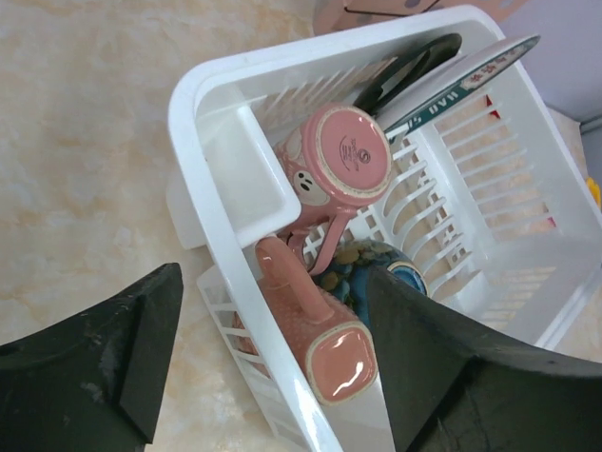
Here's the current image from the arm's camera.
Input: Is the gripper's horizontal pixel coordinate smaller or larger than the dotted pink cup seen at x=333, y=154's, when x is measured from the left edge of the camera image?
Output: Smaller
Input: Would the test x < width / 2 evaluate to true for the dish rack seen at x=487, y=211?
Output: No
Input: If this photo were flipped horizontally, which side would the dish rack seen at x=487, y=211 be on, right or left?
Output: Left
